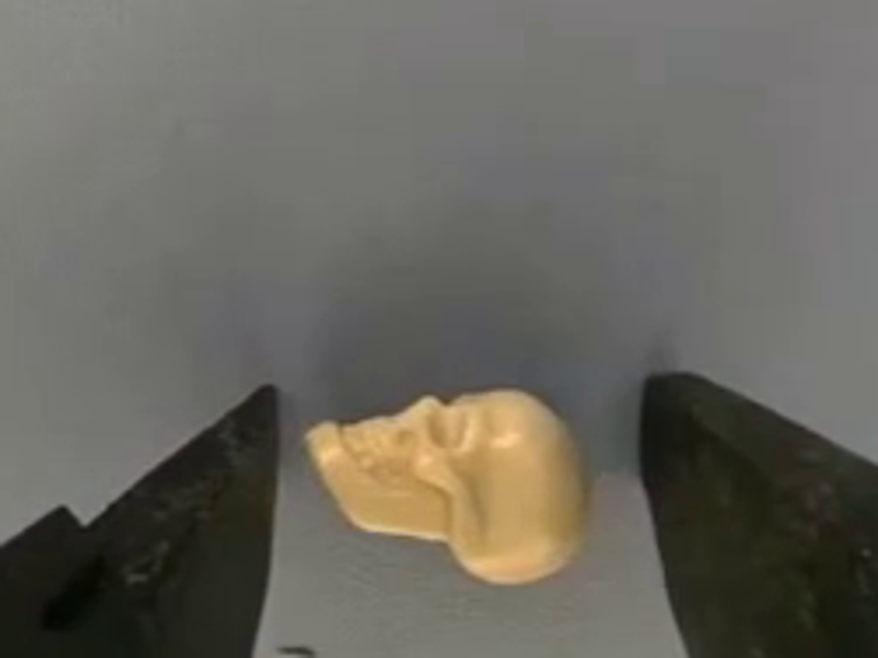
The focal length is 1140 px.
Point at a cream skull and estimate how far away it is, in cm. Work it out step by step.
Location: (459, 477)
Edges: (336, 504), (583, 479)
Size in pixels = √((583 − 336)² + (504 − 479)²) = 248 px
Real size ≈ 2.2 cm
Depth = focal length × real size / size in pixels = 1140 × 2.2 / 248 = 10.1 cm
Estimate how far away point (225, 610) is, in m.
0.080
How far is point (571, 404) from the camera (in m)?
0.107
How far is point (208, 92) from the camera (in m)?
0.102
